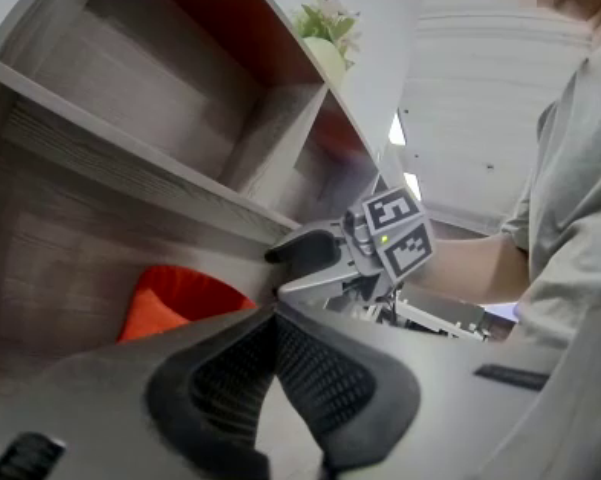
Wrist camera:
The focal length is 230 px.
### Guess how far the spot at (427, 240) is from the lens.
Roughly 24 centimeters.

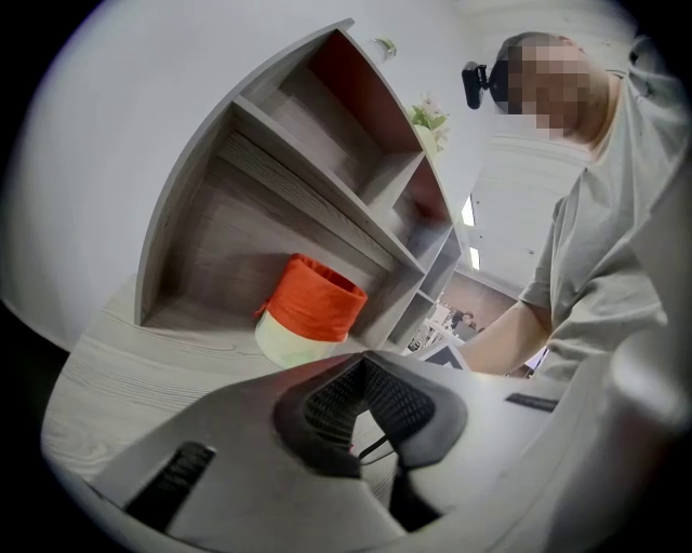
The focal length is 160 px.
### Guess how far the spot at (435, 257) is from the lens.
Roughly 53 centimeters.

